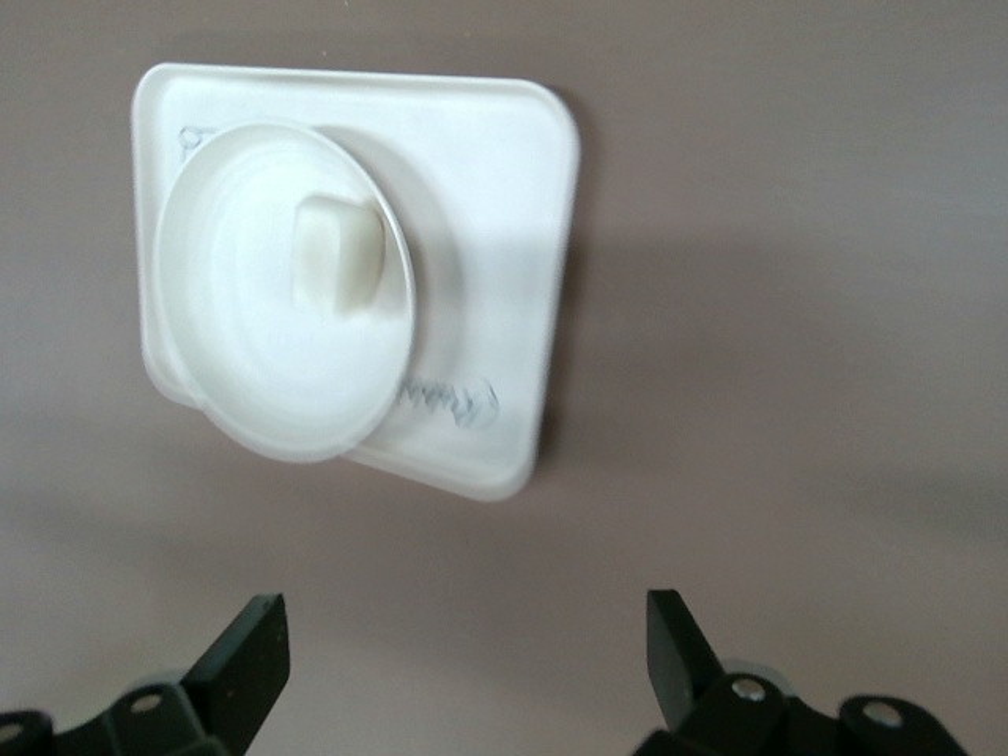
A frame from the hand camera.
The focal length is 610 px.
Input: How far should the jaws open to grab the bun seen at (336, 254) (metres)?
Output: approximately 0.05 metres
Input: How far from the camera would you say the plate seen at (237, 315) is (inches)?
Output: approximately 16 inches
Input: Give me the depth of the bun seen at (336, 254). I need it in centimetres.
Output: approximately 35 centimetres
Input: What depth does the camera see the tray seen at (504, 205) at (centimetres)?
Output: approximately 32 centimetres
